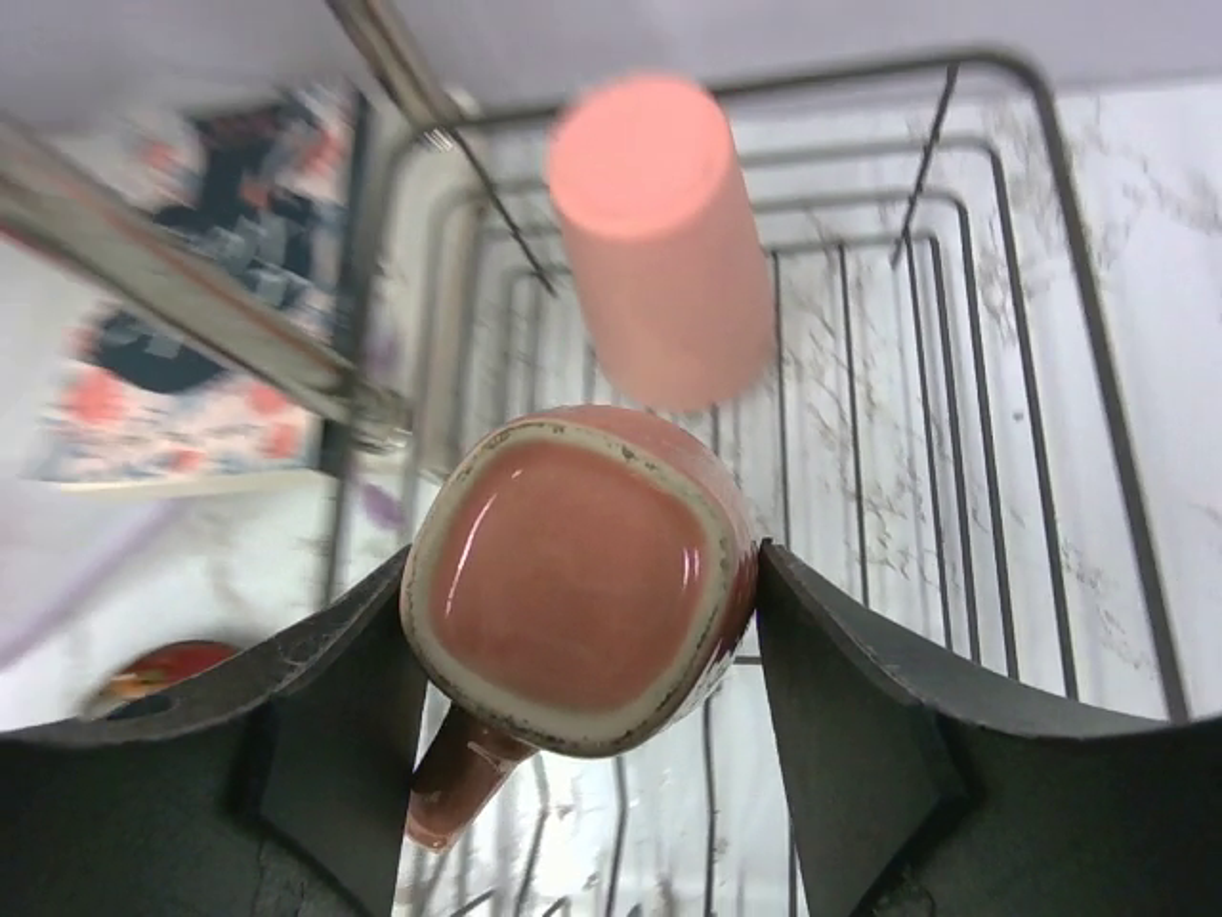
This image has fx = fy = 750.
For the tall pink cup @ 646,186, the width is 6.4 cm.
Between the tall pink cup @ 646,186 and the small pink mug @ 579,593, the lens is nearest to the small pink mug.
